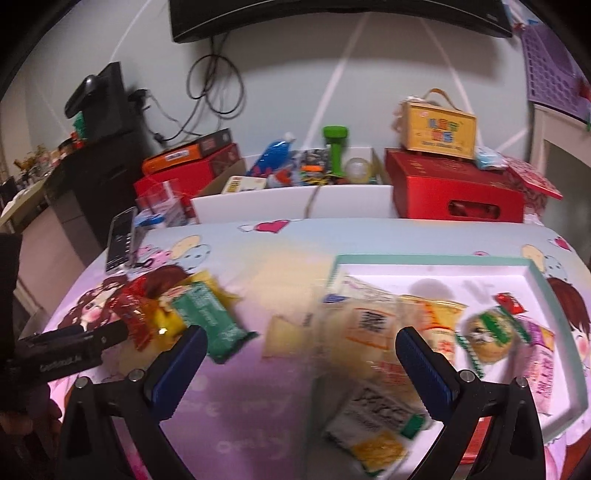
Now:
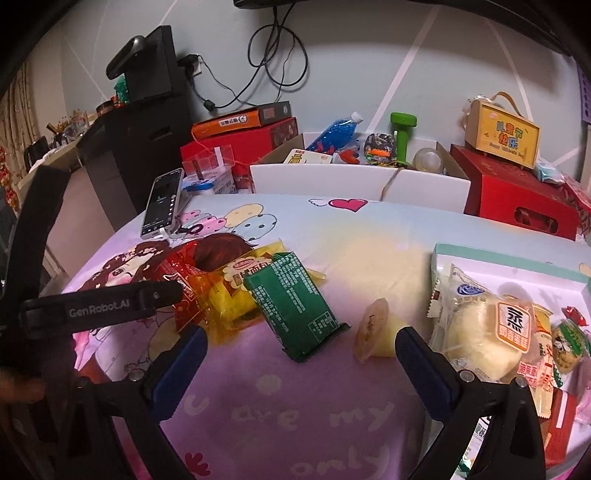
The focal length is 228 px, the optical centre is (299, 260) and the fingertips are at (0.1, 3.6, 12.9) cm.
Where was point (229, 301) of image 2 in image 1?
[165, 322]
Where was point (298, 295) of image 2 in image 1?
[209, 313]
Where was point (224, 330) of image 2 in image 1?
[165, 344]
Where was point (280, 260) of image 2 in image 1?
[194, 288]
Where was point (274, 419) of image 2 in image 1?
[203, 409]
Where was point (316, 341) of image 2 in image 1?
[226, 347]
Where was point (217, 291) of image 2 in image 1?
[157, 315]
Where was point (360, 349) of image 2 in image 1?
[266, 351]
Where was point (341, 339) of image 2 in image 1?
[252, 344]
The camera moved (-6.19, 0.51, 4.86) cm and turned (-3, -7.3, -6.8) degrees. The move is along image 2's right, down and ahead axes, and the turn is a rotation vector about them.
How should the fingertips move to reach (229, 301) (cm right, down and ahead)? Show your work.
Same point in image 1: (165, 322)
Lens distortion: too large to triangulate
Depth ≈ 17.0 cm
Right of the camera ≈ -5.4 cm
Down from the camera ≈ 3.2 cm
From the fingertips = (right, down, depth) − fingertips = (-5.4, 3.2, 17.0) − (0.1, 3.6, 12.9) = (-5.5, -0.4, 4.1) cm
Between the fingers? no
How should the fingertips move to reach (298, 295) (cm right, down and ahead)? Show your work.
Same point in image 1: (209, 313)
Lens distortion: too large to triangulate
Depth ≈ 15.9 cm
Right of the camera = (x − centre x) × depth ÷ focal length = (298 − 299) × 15.9 ÷ 228 = -0.1 cm
Down from the camera = (y − centre y) × depth ÷ focal length = (295 − 260) × 15.9 ÷ 228 = 2.4 cm
From the fingertips = (right, down, depth) − fingertips = (-0.1, 2.4, 15.9) − (0.1, 3.6, 12.9) = (-0.2, -1.2, 3.0) cm
Between the fingers? no
